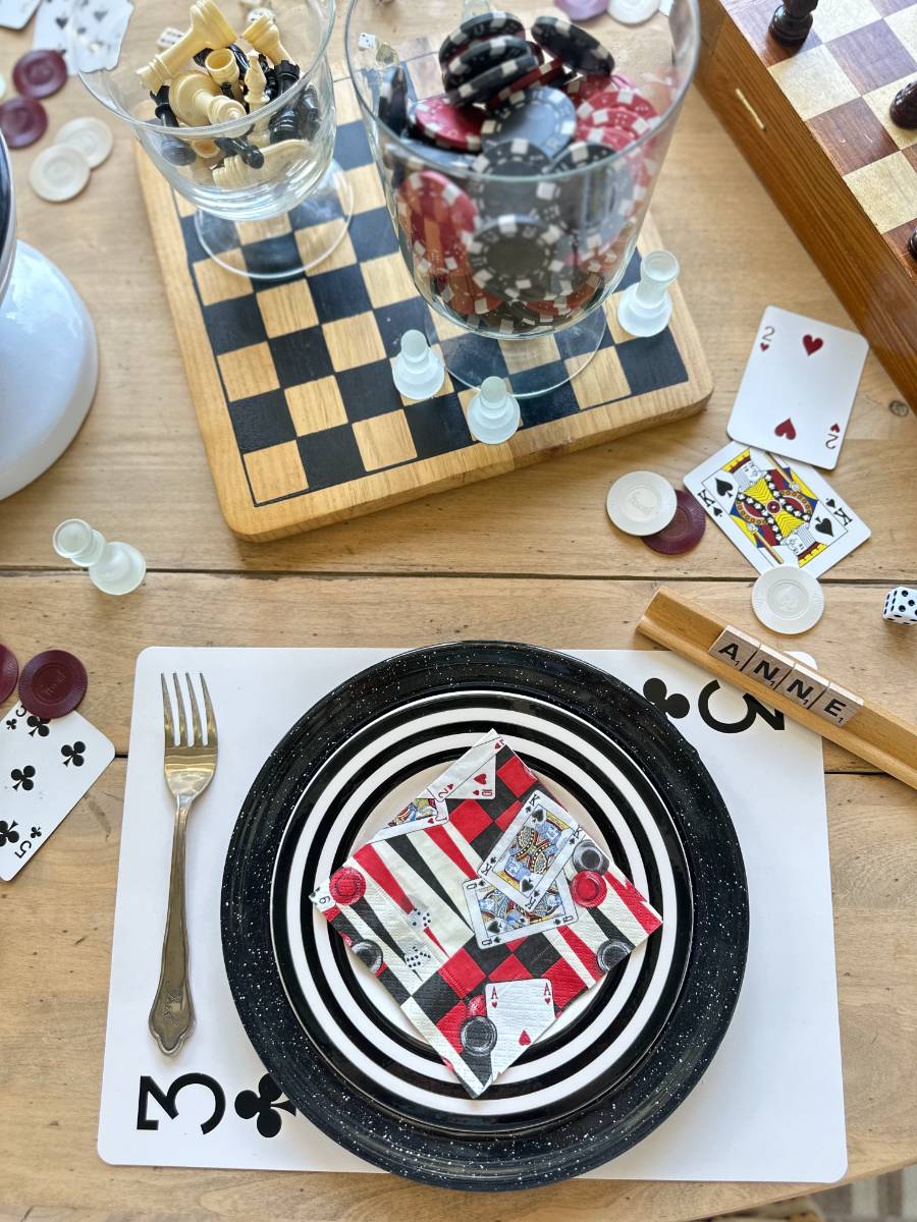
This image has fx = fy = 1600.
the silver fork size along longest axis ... 19.6 cm
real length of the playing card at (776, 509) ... 9.7 cm
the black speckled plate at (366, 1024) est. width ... 27.0 cm
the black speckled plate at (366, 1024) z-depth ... 79.1 cm
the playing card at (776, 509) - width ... 5.9 cm
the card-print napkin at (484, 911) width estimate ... 15.1 cm
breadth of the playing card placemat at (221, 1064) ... 36.6 cm
